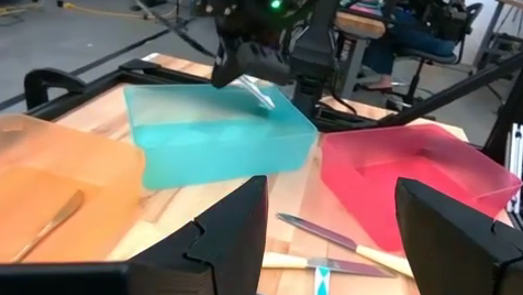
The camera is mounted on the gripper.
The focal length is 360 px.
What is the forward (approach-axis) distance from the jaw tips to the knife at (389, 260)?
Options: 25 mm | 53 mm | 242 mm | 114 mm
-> 242 mm
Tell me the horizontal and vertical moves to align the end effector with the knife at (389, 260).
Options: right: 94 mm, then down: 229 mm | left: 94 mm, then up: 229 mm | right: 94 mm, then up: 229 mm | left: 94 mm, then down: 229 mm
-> right: 94 mm, then down: 229 mm
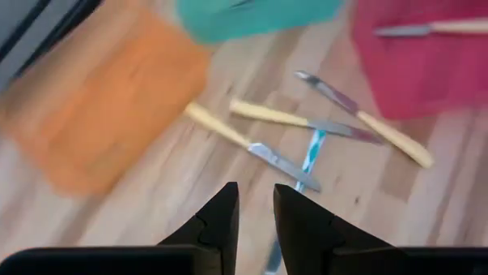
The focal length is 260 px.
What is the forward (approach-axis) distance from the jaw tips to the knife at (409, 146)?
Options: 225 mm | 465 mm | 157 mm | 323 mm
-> 225 mm
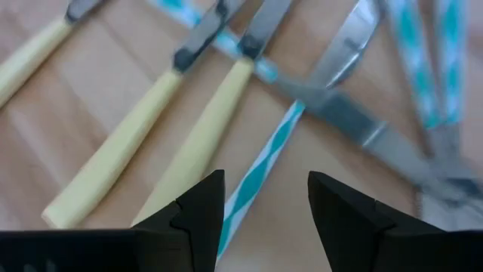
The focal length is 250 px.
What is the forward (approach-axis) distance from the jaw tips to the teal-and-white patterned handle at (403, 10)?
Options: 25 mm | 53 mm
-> 53 mm
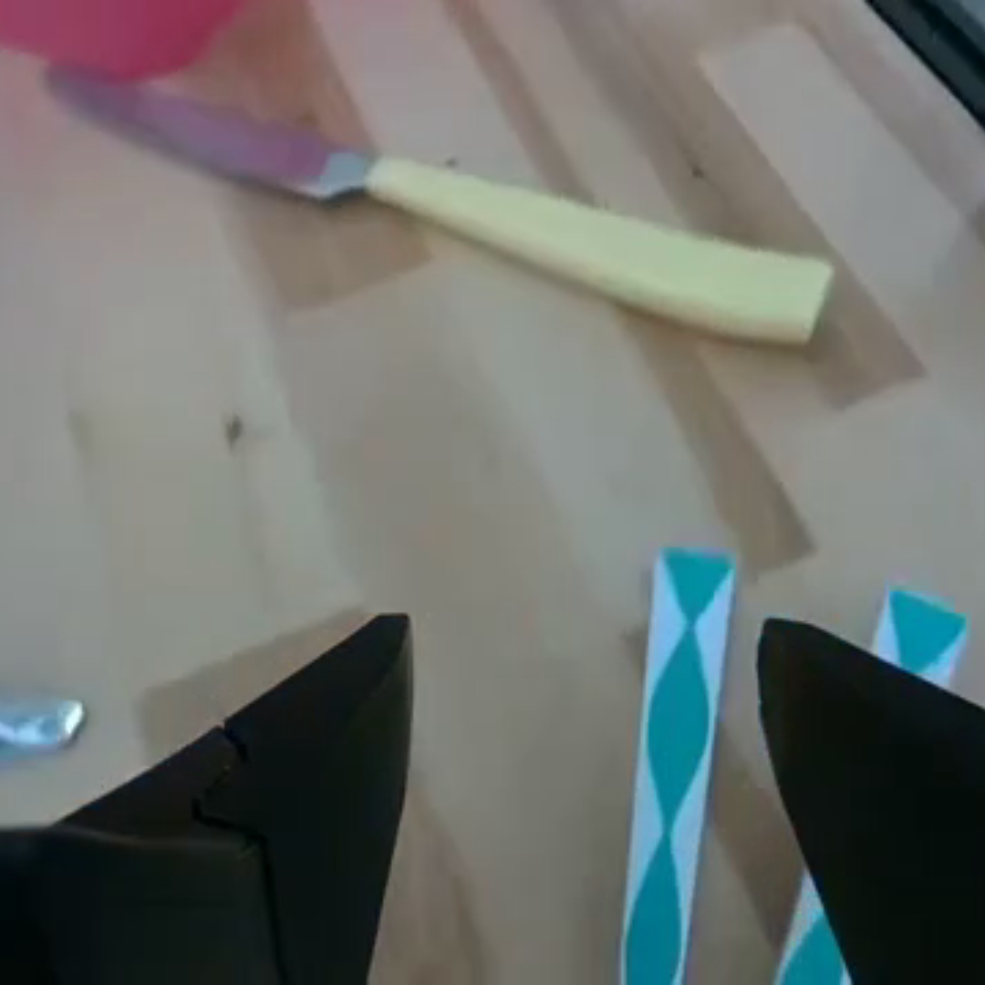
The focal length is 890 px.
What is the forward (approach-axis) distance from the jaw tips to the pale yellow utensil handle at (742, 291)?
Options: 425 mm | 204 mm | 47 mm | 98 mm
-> 98 mm
